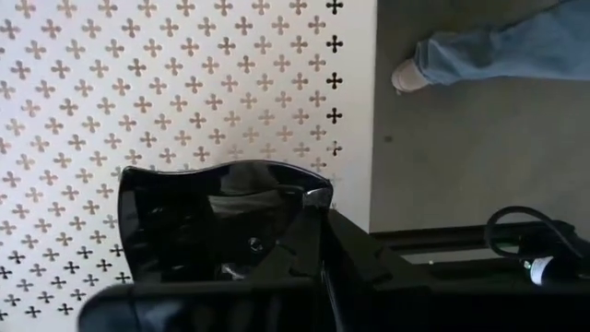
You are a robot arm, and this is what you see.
> Estimate how far from the lens the spot at (x=509, y=291) is. No need to be exact. Use a full sentence.
Looking through the camera, the spot at (x=509, y=291) is about 4 centimetres away.
> which is deeper the spot at (x=574, y=256) or the spot at (x=489, y=155)
Use a full sentence.
For the spot at (x=574, y=256) versus the spot at (x=489, y=155), the deeper object is the spot at (x=489, y=155).
> is the spot at (x=112, y=219) closer than 6.9 centimetres to the camera
No
> Does the camera see the spot at (x=159, y=52) at a greater distance than the spot at (x=436, y=112)?
No
